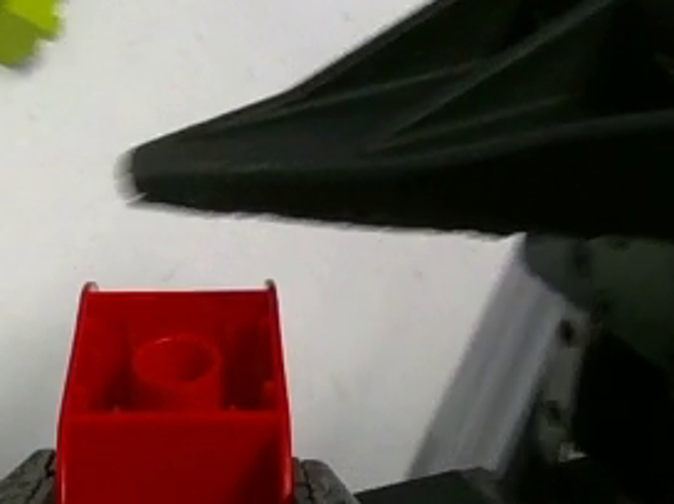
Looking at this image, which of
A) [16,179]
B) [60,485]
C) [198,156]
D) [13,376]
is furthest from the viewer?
[16,179]

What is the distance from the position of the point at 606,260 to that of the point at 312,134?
6.1cm

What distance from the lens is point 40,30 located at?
1.105ft

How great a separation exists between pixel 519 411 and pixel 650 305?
1.287ft

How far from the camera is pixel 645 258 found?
0.171 m

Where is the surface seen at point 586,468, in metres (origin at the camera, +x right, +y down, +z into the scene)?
(0.053, 0.046, 0.210)

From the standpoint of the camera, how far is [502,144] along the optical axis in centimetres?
13.0

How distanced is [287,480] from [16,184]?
25.1cm

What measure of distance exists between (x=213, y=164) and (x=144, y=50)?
0.281 meters

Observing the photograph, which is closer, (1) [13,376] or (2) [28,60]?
(1) [13,376]

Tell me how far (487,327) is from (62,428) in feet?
1.444

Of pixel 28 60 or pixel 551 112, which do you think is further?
pixel 28 60

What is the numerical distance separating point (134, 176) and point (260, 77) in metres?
0.319

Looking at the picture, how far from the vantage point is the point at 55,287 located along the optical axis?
0.347 m

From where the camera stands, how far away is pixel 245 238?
42.6 cm

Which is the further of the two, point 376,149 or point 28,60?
point 28,60

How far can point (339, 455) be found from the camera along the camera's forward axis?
43.6 centimetres

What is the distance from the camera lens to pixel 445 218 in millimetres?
136

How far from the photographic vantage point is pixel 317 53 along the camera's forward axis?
1.624 ft

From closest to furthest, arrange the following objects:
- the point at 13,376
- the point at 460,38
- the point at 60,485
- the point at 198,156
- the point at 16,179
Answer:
the point at 60,485
the point at 198,156
the point at 460,38
the point at 13,376
the point at 16,179

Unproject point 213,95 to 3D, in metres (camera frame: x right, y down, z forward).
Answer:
(-0.055, -0.068, 0.434)

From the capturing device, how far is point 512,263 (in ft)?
1.918

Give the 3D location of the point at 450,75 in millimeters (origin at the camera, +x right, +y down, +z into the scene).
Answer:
(18, -29, 170)
